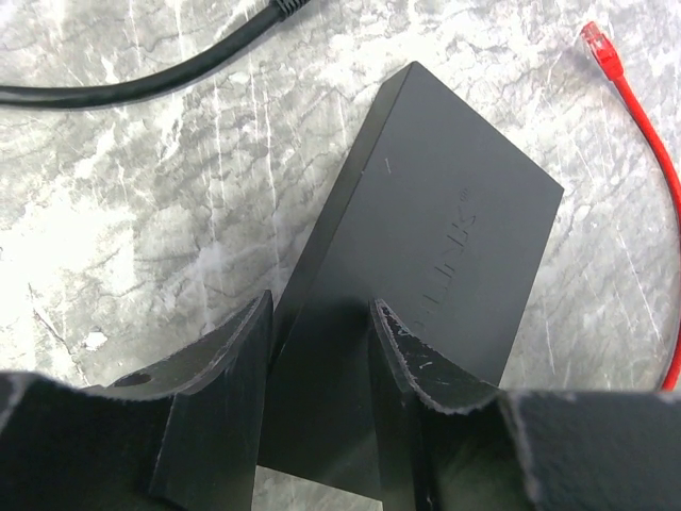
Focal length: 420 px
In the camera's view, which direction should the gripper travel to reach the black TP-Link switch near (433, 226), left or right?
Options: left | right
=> right
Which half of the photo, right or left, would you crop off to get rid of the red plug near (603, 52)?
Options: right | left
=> right
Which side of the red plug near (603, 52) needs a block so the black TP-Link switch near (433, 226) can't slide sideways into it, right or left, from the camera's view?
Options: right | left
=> left
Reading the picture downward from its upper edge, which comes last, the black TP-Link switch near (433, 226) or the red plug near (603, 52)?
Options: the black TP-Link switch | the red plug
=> the black TP-Link switch
